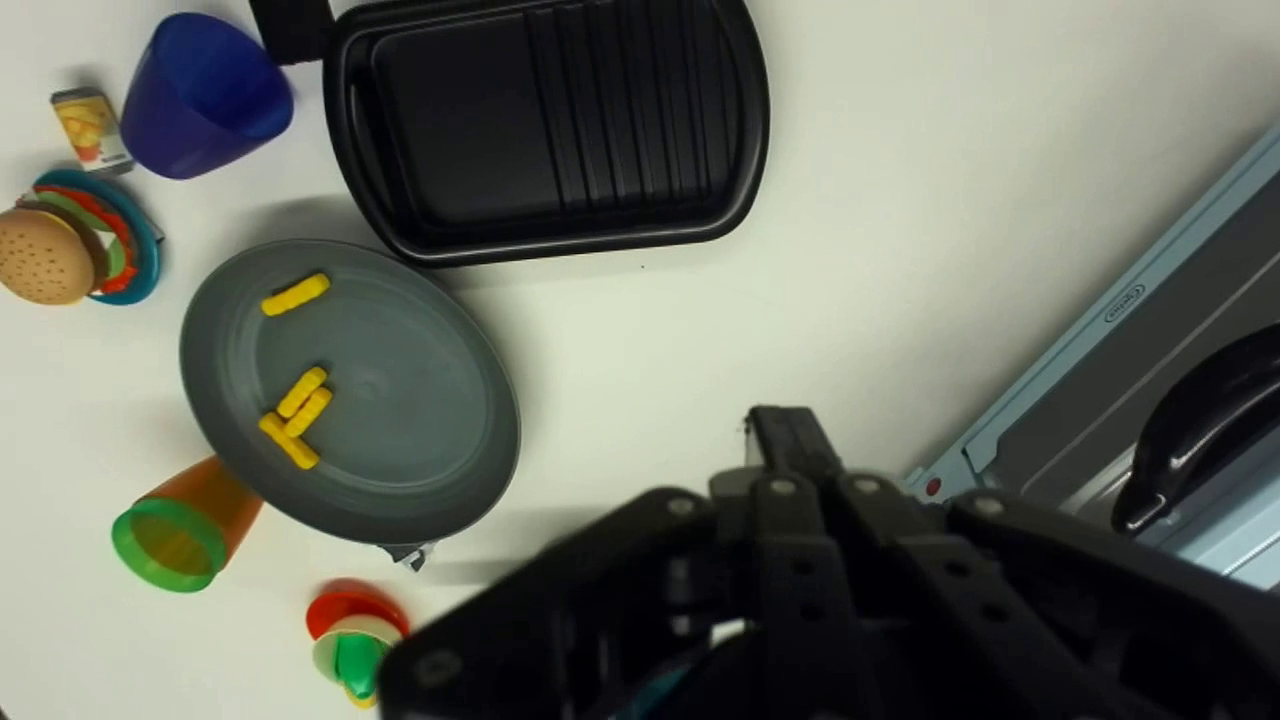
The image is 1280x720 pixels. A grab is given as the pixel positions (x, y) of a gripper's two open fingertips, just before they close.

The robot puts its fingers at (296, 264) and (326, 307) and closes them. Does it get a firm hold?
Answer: Yes

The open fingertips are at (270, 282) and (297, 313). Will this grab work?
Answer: Yes

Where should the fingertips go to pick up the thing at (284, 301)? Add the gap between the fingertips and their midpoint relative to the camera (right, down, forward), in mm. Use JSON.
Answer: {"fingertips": [[285, 271], [313, 311]], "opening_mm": 33, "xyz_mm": [-242, -50, 518]}

